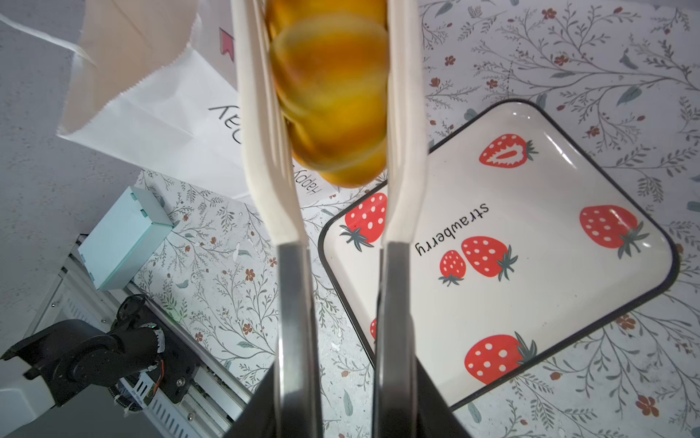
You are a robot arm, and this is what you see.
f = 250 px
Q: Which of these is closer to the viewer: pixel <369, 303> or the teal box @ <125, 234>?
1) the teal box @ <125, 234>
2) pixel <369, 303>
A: 2)
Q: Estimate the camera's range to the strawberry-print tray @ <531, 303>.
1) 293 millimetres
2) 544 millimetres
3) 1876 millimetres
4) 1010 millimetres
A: 1)
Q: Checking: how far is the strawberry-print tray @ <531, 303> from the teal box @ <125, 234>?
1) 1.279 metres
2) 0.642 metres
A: 2)
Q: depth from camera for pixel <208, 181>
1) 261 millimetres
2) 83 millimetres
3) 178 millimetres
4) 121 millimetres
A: 1)
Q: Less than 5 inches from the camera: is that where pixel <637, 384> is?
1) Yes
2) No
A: 2)
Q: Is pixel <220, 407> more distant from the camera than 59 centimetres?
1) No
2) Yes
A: 1)
